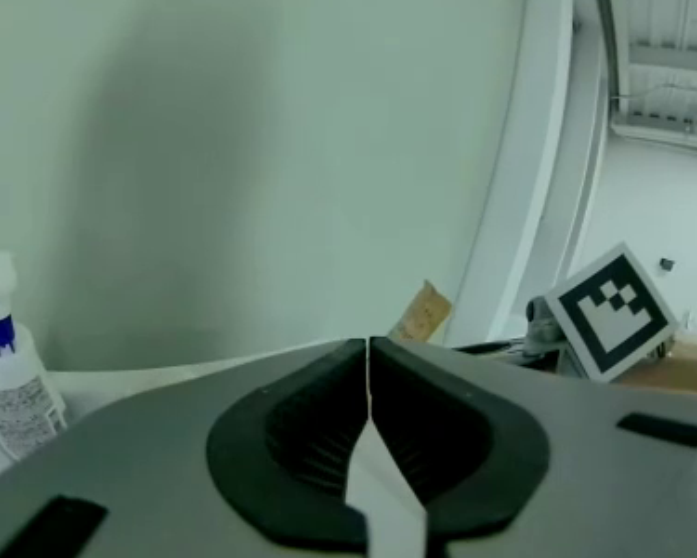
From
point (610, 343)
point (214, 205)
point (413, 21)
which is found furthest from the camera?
point (413, 21)

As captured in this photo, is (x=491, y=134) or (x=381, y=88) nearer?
(x=381, y=88)

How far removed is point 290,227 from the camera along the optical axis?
1.498ft

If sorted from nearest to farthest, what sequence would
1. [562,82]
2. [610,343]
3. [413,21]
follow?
[610,343]
[413,21]
[562,82]

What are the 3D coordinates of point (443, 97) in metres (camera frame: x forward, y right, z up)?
(0.557, 0.229, 0.432)

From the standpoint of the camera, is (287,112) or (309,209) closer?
(287,112)

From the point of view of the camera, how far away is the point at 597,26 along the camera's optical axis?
3.060 ft

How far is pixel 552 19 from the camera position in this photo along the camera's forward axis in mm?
576

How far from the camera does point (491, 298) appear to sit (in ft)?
3.05

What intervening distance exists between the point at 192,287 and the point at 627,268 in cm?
47.4

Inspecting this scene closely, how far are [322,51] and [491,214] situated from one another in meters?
0.78

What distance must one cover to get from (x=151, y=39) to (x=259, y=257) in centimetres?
33.7

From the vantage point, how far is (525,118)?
744mm

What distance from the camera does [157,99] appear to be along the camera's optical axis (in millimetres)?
255

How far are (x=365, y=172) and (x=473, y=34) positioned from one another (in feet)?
1.79

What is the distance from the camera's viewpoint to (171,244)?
0.35m

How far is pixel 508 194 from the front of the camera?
835 millimetres

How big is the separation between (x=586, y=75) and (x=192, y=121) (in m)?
2.14

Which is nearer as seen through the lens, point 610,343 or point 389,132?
point 610,343

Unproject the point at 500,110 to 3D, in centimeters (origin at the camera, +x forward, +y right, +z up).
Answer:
(74.7, 51.8, 55.0)

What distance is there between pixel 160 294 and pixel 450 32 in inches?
32.00

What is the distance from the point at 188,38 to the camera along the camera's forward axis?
0.24 m

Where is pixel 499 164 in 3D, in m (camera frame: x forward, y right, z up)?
(0.833, 0.526, 0.381)
